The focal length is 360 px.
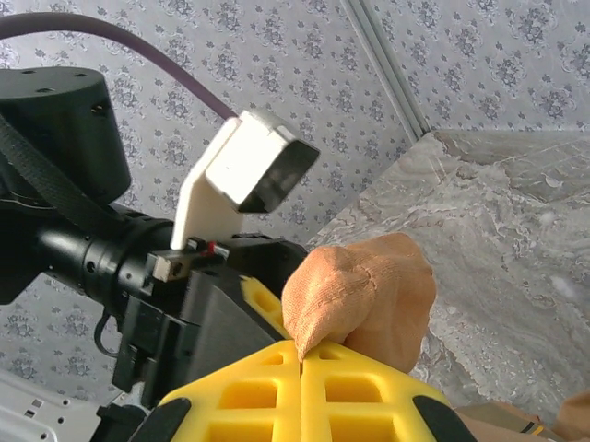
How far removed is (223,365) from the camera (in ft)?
0.40

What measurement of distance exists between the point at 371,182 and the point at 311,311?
2.610 feet

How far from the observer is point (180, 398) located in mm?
64

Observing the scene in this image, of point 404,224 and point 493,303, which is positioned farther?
point 404,224

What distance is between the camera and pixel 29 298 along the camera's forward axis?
0.62m

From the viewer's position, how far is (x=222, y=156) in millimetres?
160

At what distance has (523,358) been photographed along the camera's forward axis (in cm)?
34.3

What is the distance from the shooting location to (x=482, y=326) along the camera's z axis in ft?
1.28

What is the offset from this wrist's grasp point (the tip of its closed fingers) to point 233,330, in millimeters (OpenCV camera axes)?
(-22, 1, 27)

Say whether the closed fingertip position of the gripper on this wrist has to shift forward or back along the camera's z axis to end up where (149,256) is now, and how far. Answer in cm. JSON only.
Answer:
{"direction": "forward", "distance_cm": 5.2}

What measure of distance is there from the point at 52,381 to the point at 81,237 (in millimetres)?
666

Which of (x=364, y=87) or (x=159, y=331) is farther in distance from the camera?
(x=364, y=87)

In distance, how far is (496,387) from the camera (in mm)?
338

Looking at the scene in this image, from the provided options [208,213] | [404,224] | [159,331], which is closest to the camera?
[159,331]

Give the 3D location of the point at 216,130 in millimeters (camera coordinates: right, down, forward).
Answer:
(-152, -173, 681)

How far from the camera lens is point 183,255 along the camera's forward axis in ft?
0.51

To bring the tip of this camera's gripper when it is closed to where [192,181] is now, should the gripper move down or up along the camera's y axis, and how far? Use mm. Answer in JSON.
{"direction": "up", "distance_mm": 53}

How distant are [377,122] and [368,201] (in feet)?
0.70

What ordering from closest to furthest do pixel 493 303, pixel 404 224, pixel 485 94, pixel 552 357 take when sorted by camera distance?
pixel 552 357
pixel 493 303
pixel 404 224
pixel 485 94

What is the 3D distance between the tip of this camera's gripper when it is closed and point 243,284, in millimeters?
50

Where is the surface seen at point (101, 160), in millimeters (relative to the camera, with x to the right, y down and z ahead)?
(-94, -29, 172)

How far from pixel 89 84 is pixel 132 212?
6.8cm

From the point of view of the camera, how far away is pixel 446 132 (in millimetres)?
755

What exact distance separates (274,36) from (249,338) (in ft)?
2.26

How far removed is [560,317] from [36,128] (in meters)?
0.44

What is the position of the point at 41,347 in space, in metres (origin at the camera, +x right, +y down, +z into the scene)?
(-0.461, 0.228, 0.643)
